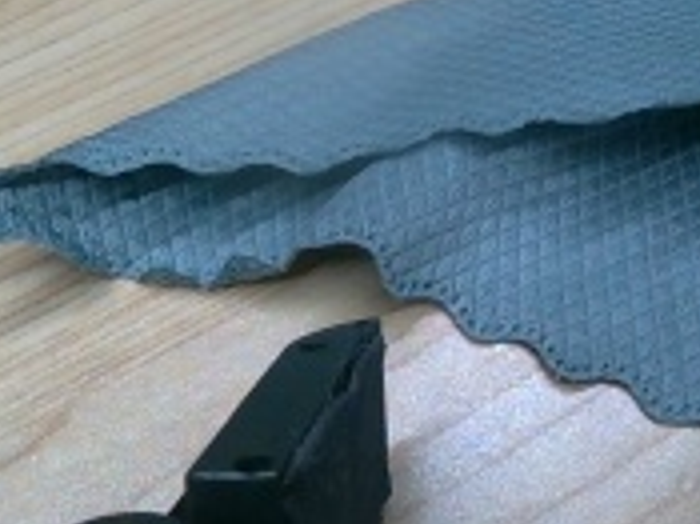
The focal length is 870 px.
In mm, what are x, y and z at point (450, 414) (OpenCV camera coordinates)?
(13, 20, 111)

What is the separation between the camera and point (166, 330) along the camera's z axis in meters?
0.126

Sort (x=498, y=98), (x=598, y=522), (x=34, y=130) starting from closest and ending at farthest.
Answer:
1. (x=598, y=522)
2. (x=498, y=98)
3. (x=34, y=130)

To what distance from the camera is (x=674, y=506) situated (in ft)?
0.324

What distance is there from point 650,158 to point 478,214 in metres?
0.026

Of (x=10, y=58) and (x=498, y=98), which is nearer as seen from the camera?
(x=498, y=98)

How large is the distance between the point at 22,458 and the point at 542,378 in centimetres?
6.7

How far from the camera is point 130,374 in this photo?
0.404ft

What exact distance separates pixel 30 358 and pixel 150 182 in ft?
0.098

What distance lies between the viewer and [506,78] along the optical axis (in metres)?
0.123

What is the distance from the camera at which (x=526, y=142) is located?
120 mm

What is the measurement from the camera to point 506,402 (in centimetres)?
11.1

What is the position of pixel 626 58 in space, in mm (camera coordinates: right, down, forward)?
(39, -29, 121)

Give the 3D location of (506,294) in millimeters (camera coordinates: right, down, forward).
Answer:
(22, 4, 119)

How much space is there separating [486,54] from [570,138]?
20 mm

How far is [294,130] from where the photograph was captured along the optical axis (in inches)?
5.29

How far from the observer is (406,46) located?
0.458ft

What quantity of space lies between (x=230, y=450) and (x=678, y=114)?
0.267 ft

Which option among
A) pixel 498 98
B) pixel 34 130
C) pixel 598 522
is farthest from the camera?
pixel 34 130

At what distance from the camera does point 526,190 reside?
123mm

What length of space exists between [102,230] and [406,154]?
45 millimetres

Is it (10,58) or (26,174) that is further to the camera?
(10,58)
